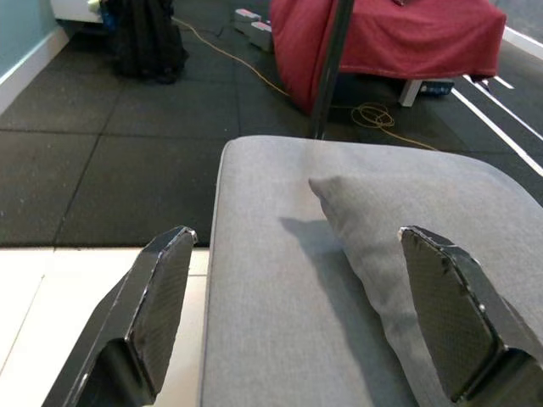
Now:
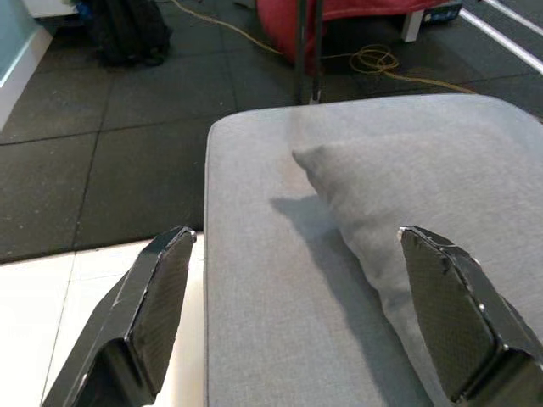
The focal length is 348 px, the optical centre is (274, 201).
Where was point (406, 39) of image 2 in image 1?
[403, 103]
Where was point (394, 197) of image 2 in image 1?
hidden
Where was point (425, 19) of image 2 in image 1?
[421, 89]
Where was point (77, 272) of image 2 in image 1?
[54, 269]
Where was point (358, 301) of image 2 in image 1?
[362, 324]
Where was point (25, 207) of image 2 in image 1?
[11, 194]
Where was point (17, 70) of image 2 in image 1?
[29, 63]
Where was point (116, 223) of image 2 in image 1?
[104, 225]
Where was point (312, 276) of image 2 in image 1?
[319, 295]
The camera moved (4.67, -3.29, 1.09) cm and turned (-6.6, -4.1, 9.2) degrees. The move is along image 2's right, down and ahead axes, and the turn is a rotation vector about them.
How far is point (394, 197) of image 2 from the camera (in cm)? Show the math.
Match in image 1: hidden, so can't triangulate
Depth by eye ~ 30.0 cm
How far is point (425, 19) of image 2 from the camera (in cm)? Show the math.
Match in image 1: (421, 89)
Lens distortion: small
With the camera's turn undone = (421, 89) rotated by (6.6, 4.1, -9.2) degrees = (434, 12)
Parallax in x = 434 - 425 = 9 px, too small to triangulate
Depth by eye ~ 147.4 cm
